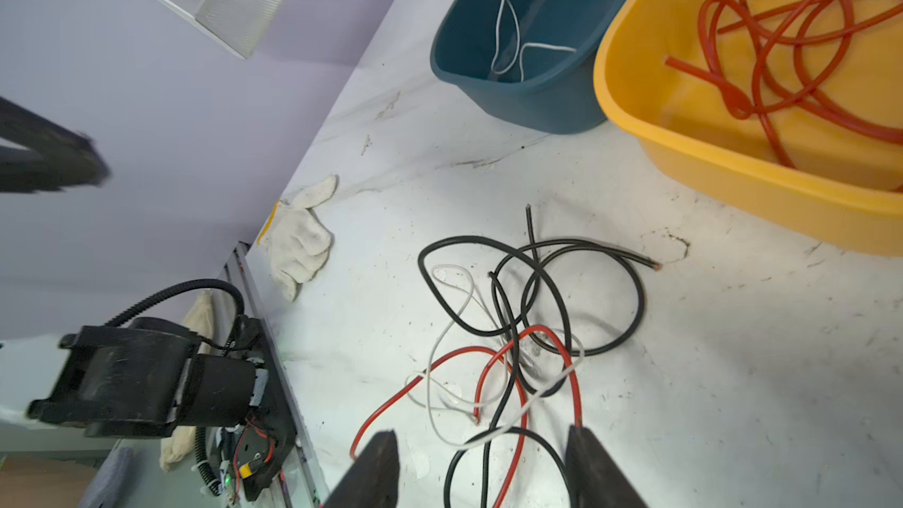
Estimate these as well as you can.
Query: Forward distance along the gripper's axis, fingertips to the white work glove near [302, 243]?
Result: 32.2 cm
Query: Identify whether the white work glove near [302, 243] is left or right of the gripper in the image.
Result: Left
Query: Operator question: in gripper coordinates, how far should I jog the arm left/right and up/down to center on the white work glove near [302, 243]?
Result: Left 20.5 cm and down 10.5 cm
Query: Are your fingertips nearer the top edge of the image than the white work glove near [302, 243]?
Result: No
